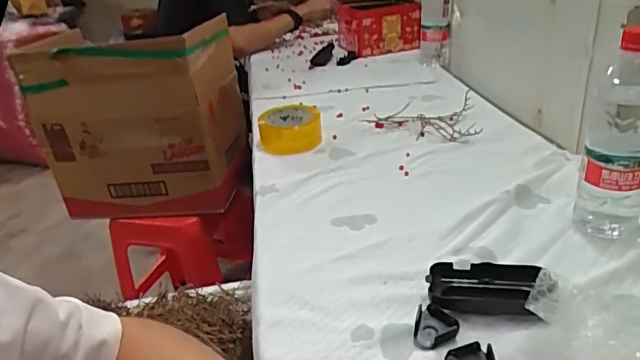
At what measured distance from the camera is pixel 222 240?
5.848ft

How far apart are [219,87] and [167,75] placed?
271mm

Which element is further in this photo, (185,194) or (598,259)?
(185,194)

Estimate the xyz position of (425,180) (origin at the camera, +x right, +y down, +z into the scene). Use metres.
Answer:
(0.152, 0.000, 0.703)

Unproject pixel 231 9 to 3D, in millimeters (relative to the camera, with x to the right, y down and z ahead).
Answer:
(-289, -556, 1582)

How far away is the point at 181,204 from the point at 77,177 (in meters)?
0.276

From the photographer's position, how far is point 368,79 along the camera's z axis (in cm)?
114.2

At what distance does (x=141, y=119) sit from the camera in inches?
45.18

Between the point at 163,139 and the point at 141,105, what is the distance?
91 millimetres

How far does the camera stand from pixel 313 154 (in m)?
0.810

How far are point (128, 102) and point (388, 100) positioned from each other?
1.970ft

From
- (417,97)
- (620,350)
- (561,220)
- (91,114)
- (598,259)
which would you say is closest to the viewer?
(620,350)

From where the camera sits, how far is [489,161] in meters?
0.709

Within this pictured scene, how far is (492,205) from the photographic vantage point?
0.600 meters

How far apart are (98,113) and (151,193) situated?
232 millimetres

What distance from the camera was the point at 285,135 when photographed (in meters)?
0.805

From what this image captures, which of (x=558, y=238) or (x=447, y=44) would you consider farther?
(x=447, y=44)

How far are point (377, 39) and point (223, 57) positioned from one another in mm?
429

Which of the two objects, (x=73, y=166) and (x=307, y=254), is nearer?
(x=307, y=254)

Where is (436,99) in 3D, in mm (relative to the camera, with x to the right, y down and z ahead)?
(241, -166, 1015)

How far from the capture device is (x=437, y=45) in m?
1.190

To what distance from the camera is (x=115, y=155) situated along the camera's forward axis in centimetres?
120.0

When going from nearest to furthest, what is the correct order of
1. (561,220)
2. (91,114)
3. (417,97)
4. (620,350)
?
1. (620,350)
2. (561,220)
3. (417,97)
4. (91,114)
